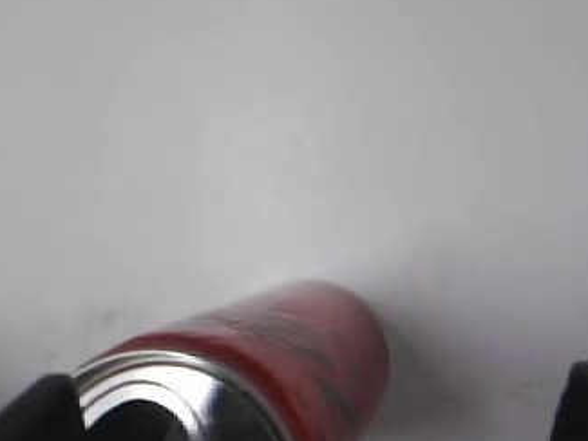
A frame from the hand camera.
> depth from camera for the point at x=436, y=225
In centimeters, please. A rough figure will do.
26 cm
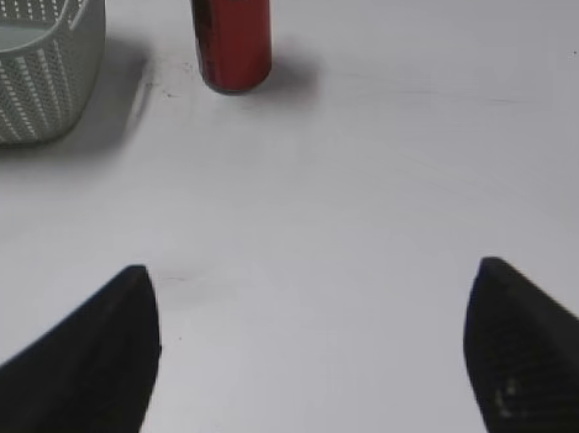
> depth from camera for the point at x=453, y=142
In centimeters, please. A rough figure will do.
42 cm
